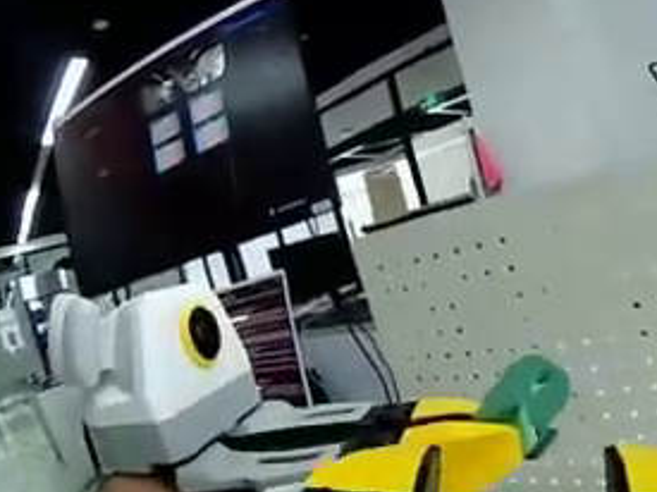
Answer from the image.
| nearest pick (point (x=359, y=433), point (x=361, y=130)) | point (x=359, y=433) |
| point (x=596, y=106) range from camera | 7.9 ft |
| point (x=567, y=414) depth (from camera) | 1.3 ft |
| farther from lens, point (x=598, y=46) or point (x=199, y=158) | point (x=598, y=46) |
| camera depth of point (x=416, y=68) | 13.2 ft |
